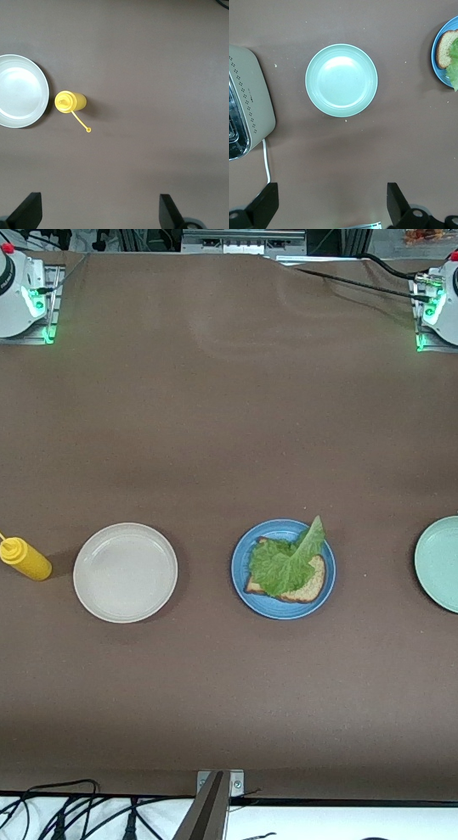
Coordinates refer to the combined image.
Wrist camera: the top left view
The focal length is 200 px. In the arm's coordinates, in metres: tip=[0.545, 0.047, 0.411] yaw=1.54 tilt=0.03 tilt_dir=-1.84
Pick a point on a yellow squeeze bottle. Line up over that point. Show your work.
Yellow squeeze bottle: pixel (70, 100)
Going straight down, the gripper lands at: (115, 130)
Offset right in the image: about -0.088 m
Offset up in the image: about 0.084 m
Image right, in the arm's axes = (cos(yaw), sin(yaw)) = (cos(1.54), sin(1.54)) = (0.031, 1.000)
Image up, in the arm's axes = (-sin(yaw), cos(yaw)) = (-1.000, 0.031)
Move = offset right * image right + offset up * image up = -0.088 * (0.031, 1.000) + 0.084 * (-1.000, 0.031) = (-0.087, -0.085) m
New position = tip + move = (0.545, 0.047) + (-0.087, -0.085) = (0.458, -0.038) m
Distance to move = sqrt((-0.087)^2 + (-0.085)^2) = 0.122 m
Lined up to begin with (within 0.02 m)? 0.122 >= 0.02, so no
